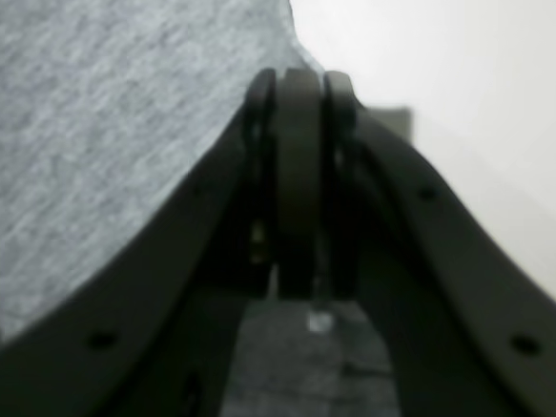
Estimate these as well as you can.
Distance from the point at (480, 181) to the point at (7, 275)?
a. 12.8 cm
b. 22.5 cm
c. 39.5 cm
a. 12.8 cm
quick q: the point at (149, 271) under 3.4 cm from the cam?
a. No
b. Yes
a. No
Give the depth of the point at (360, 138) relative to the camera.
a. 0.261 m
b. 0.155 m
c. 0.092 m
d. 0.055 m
c. 0.092 m
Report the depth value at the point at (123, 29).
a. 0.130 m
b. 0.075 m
a. 0.130 m
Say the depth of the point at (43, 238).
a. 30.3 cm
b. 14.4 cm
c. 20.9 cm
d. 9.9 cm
b. 14.4 cm
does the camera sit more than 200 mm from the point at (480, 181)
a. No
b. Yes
a. No
